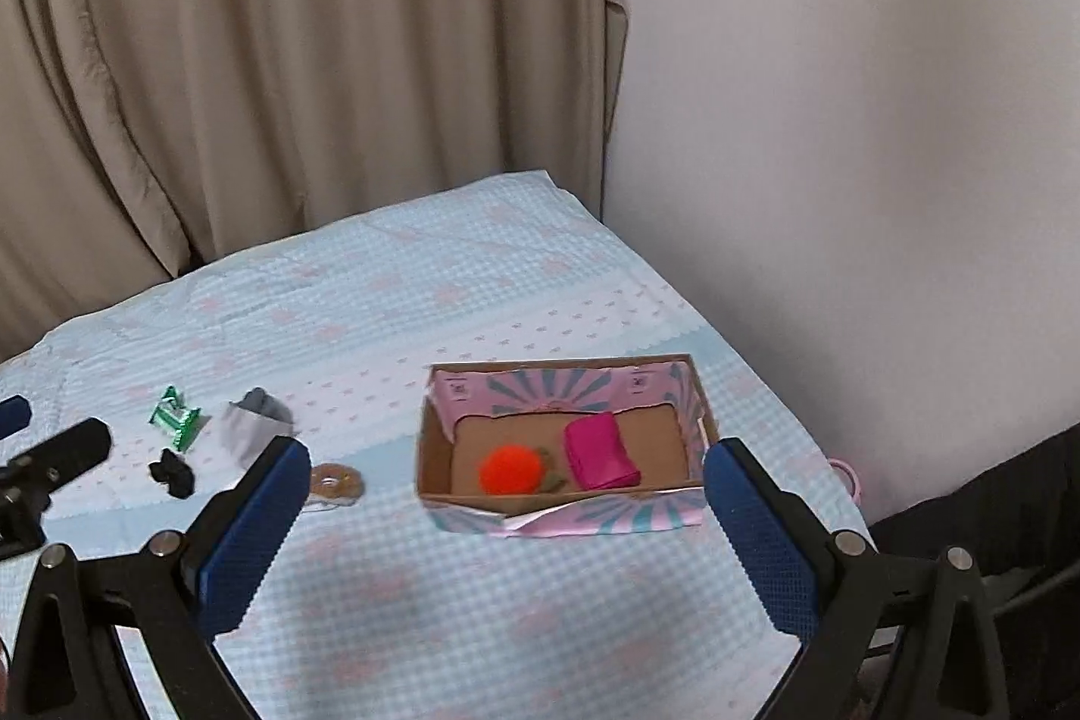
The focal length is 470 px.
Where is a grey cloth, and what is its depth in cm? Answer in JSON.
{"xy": [254, 425], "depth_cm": 57.4}
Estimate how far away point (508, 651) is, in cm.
40.9
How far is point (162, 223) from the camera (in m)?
0.86
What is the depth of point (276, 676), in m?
0.38
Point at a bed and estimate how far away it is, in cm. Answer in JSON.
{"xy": [504, 611], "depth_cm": 44.5}
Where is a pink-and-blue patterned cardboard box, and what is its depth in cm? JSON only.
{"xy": [564, 381], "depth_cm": 58.2}
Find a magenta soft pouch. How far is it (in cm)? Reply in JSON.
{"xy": [598, 452], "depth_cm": 53.5}
